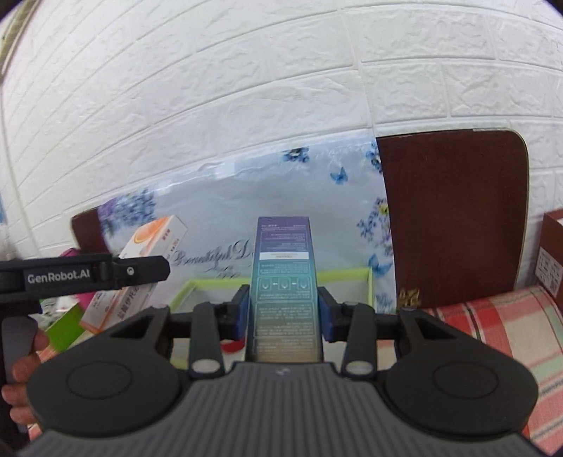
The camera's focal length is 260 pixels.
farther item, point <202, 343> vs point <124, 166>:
point <124, 166>
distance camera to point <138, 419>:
4 cm
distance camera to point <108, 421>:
3 cm
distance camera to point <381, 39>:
22 cm
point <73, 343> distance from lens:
42 cm
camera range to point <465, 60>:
20 cm
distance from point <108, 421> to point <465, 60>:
39 cm
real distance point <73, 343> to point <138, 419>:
65 cm
